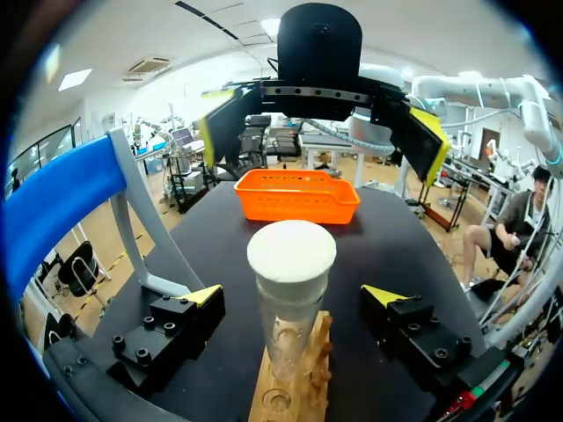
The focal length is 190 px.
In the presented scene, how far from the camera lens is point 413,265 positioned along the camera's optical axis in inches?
12.66

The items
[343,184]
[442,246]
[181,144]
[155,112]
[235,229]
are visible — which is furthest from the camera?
[155,112]

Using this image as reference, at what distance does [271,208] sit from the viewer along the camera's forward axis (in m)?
0.432

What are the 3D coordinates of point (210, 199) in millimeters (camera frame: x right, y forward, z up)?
(-260, 570, 68)

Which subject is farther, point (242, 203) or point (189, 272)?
point (242, 203)

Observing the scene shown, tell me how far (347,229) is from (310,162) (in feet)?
4.790

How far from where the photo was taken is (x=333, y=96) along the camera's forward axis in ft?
0.385

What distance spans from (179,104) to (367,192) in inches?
228.65

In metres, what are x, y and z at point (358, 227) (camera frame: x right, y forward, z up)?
(0.167, 0.439, -0.018)

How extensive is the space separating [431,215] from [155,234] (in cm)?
264.8

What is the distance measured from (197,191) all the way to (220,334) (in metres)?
2.465

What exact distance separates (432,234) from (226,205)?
2.107m

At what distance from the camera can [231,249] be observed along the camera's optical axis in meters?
0.370

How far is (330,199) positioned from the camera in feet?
1.313

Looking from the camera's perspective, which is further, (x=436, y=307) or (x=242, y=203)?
(x=242, y=203)

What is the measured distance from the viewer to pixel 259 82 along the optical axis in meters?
0.117

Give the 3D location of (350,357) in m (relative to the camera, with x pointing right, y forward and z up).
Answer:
(0.078, 0.185, -0.179)

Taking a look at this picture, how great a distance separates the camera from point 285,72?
0.370 feet

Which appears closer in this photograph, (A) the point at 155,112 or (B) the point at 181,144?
(B) the point at 181,144

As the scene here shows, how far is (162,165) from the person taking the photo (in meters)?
3.813

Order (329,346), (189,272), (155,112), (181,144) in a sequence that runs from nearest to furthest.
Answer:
(329,346) → (189,272) → (181,144) → (155,112)

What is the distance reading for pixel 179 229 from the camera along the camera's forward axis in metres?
0.427

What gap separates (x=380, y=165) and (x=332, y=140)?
273.6 centimetres
